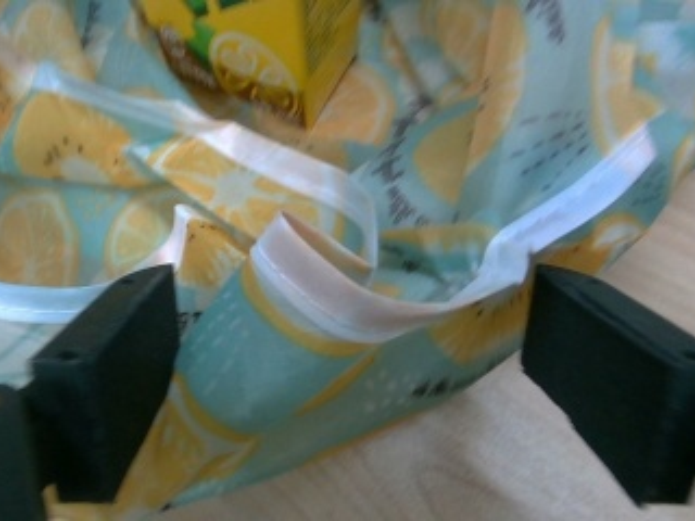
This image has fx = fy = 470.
How far away does the spot at (422, 274) sit from the point where this was shot in centimetres?
11.1 centimetres
How far away does the spot at (226, 452) sit from the point where this was shot in centimetres?
9.0 centimetres
How far away does the spot at (198, 437) sit from the point where this was shot in centimetres?
8.7 centimetres
How far away does the spot at (239, 239) sit from the point where this was shot in centimetres?
12.5 centimetres
How far away does the spot at (565, 359) sit from the point where this was shot in centimetres?
8.6 centimetres
How far away does the spot at (31, 94) sit from the point where this was shot in centimetres?
14.3 centimetres
The spot at (263, 459) — depth in centimetres?
9.4 centimetres
